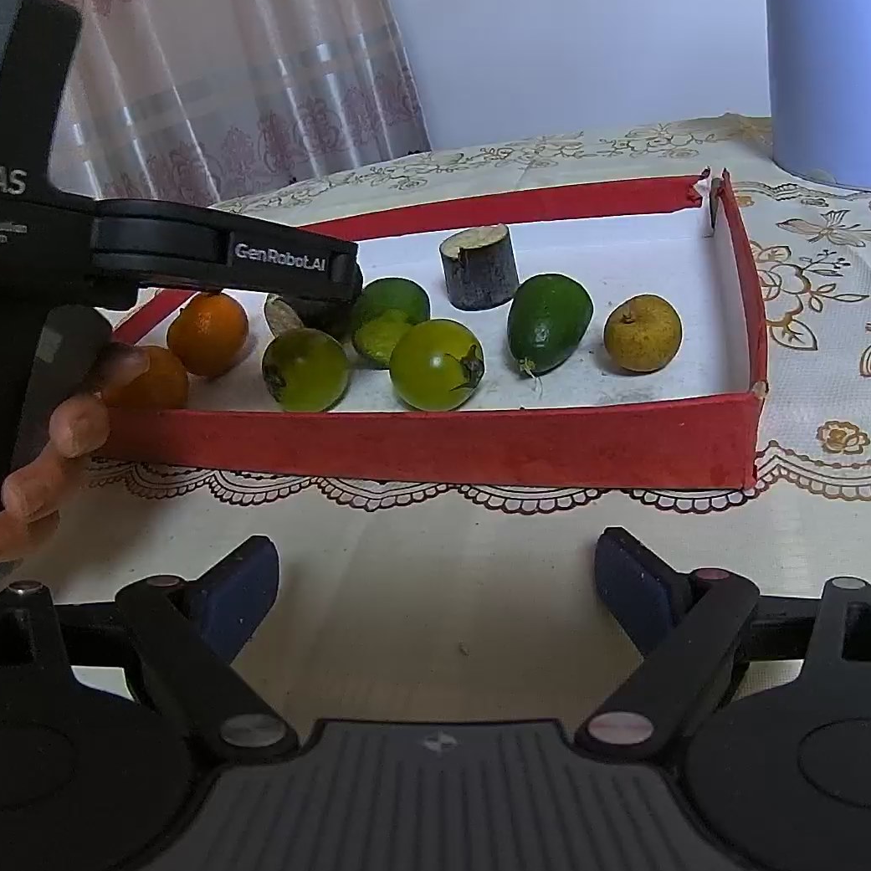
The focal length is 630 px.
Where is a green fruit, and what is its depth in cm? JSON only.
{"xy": [436, 366], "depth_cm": 21.9}
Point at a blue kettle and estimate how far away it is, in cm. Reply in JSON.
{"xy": [868, 94], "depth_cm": 29.9}
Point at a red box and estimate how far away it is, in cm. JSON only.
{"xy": [696, 441], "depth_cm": 15.9}
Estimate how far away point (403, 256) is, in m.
0.358
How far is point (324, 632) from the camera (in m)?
0.163
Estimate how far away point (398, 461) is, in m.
0.198
